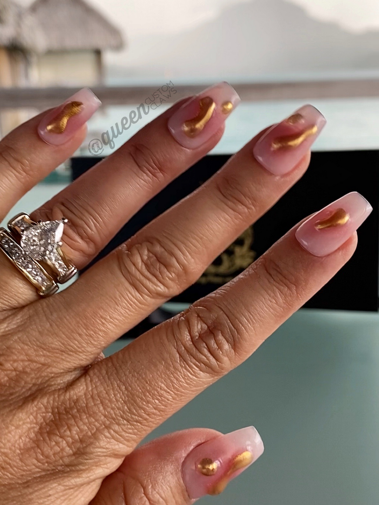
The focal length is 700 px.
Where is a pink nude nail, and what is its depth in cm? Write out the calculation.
Pixel: (220, 461)
Opposite edges: (186, 486), (259, 434)
Size in the image = sqrt((259 - 186)^2 + (486 - 434)^2) = 90 px
Real size ≈ 2.2 cm
Distance from the camera = focal length * real size / size in the image = 700 * 2.2 / 90 = 17.1 cm
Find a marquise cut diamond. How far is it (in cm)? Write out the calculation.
Pixel: (42, 239)
Opposite edges: (27, 253), (62, 222)
Size in the image = sqrt((62 - 27)^2 + (253 - 222)^2) = 47 px
Real size ≈ 1.2 cm
Distance from the camera = focal length * real size / size in the image = 700 * 1.2 / 47 = 17.9 cm
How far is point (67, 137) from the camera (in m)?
0.19
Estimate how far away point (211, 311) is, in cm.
17.9
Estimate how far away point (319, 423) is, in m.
0.23
